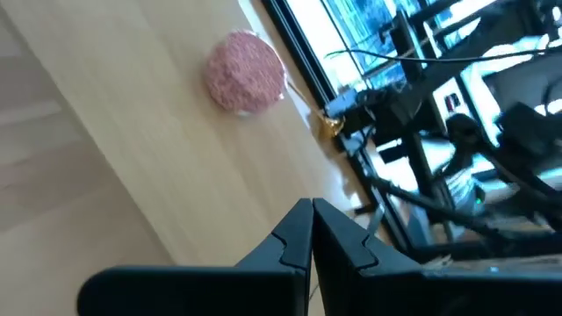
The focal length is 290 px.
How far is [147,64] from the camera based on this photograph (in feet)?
0.633

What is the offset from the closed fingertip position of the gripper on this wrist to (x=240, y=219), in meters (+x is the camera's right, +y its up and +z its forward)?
(-0.042, -0.024, 0.099)

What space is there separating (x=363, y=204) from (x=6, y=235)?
59.2 centimetres

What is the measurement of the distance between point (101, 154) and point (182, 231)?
0.063 metres

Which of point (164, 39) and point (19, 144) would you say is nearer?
point (164, 39)

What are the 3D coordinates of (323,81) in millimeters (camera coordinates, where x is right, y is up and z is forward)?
(95, 189, 673)

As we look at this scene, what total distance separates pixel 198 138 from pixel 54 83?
0.085 m

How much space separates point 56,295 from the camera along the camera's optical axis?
0.231 m

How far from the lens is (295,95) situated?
23.11 inches

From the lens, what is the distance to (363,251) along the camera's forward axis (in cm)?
6.5

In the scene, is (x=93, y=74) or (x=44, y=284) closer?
(x=93, y=74)

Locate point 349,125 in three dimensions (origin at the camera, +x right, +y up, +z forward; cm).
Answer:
(14.5, 7.9, 63.1)

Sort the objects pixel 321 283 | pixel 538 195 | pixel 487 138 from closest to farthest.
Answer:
pixel 321 283, pixel 538 195, pixel 487 138

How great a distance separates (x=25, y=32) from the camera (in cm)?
14.7

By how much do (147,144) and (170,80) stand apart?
0.054m

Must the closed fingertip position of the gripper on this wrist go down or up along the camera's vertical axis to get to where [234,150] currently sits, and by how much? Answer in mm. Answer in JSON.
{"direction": "up", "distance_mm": 27}

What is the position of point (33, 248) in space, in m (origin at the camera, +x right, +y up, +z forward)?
(-0.204, -0.072, 0.229)

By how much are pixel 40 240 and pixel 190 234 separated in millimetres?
156

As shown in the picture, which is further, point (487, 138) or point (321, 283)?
point (487, 138)

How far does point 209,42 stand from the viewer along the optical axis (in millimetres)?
242

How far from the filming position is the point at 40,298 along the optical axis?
0.734 ft

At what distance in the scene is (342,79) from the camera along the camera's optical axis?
0.789 metres

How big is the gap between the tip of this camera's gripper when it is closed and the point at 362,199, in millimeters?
579

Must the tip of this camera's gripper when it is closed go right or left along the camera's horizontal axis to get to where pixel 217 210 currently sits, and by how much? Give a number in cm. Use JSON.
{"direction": "left", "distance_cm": 5.6}

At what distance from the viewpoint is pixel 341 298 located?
0.068 meters

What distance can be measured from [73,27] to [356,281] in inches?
7.97

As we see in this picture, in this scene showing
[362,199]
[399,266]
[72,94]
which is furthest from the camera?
[362,199]
